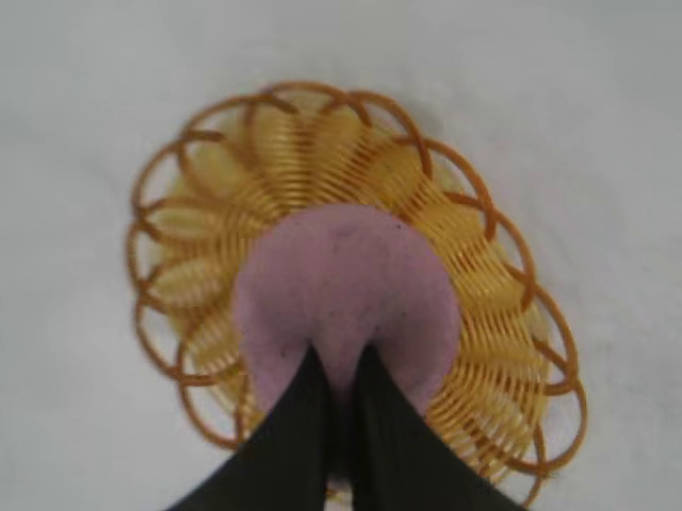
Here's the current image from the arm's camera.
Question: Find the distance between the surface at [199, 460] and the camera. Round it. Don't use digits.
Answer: Twenty-four centimetres

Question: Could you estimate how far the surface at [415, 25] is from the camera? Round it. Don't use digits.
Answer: Twenty-two centimetres

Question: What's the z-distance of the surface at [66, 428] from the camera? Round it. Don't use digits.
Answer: Twenty-four centimetres

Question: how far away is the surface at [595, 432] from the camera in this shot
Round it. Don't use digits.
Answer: Twenty-three centimetres

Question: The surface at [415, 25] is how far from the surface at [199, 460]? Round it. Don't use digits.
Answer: Twenty centimetres

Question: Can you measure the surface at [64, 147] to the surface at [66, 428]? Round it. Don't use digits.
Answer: Twelve centimetres

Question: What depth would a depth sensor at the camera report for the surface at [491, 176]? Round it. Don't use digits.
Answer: Twenty-three centimetres

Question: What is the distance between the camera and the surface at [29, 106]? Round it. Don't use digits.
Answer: Twenty-two centimetres

